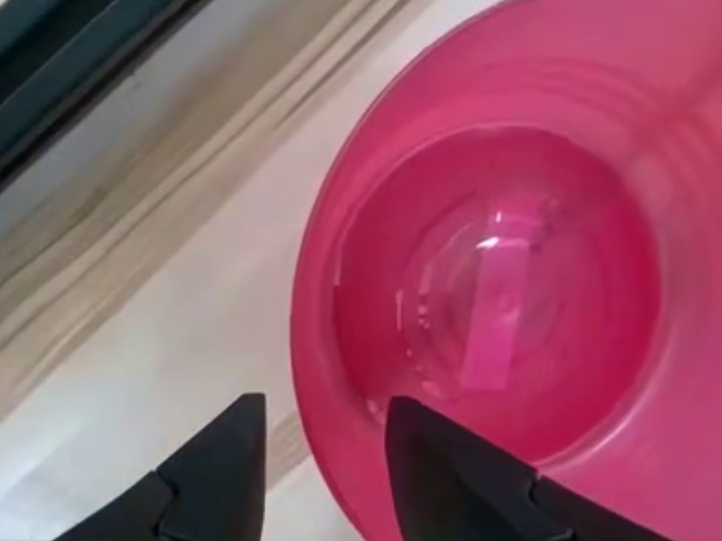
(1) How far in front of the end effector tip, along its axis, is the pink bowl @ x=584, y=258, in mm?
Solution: About 52 mm
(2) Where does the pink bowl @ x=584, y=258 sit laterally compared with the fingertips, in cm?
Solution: Right 6.7 cm
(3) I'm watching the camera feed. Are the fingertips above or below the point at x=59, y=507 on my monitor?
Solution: Above
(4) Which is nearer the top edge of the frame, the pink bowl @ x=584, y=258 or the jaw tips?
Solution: The pink bowl @ x=584, y=258
